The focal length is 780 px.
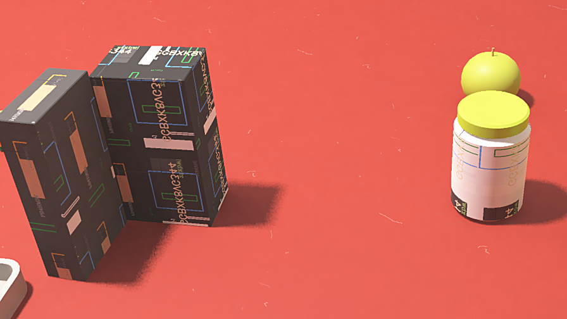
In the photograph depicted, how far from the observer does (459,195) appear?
0.751 meters

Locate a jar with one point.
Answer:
(490, 155)

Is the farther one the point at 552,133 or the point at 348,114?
the point at 348,114

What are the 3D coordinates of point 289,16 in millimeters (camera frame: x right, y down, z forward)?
(9, -217, 1175)

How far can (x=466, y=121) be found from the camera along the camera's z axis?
70.3 centimetres

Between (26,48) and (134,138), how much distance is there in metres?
0.511

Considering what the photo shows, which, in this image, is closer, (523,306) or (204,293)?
(523,306)

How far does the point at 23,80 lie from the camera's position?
42.55 inches

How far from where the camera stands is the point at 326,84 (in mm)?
998

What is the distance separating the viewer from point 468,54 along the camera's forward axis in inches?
40.58

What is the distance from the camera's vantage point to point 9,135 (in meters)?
0.648

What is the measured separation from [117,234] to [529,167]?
43.5 centimetres

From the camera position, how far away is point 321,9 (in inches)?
46.68

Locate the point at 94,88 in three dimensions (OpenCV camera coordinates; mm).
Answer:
(-174, -65, 713)

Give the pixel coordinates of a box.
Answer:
(162, 133)

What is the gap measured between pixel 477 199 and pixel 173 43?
0.565 meters

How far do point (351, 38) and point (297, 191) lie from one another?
0.353 meters

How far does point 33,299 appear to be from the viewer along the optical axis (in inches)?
28.38

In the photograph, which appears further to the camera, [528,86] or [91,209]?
[528,86]
